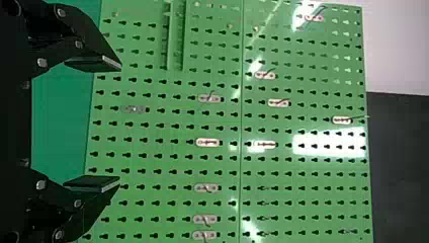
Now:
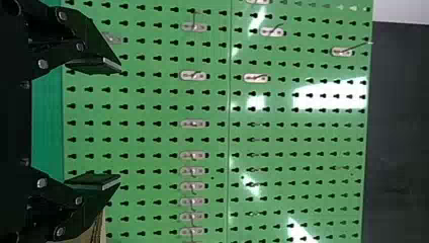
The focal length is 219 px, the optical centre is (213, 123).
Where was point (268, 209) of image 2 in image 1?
out of view
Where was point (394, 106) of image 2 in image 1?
[394, 168]
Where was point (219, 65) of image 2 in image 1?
[231, 132]
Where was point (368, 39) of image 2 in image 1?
[364, 109]
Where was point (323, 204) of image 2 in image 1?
out of view
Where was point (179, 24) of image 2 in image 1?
[196, 96]
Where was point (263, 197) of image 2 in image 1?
out of view
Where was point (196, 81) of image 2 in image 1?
[210, 147]
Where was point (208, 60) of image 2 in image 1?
[221, 128]
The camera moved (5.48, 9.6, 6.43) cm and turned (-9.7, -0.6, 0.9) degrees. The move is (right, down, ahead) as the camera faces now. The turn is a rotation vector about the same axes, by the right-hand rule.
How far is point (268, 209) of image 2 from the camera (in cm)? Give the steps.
Same point in image 1: out of view, so can't triangulate
Depth ~ 81.7 cm
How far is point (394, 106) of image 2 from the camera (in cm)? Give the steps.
Same point in image 1: (394, 168)
Lens distortion: small
Corrected for the turn = (394, 168) rotated by (9.7, 0.6, -0.9) degrees = (395, 128)
Shift in y = 128 - 106 = 22 px
Pixels from centre = 128 - 123 = 5 px
Depth = (focal length * move down - pixels from centre * move ahead) / shift = (219 * 9.6 - 5 * 6.43) / 22 = (2102.4 - 32.15) / 22 = 2070.25 / 22 = 94.1 cm
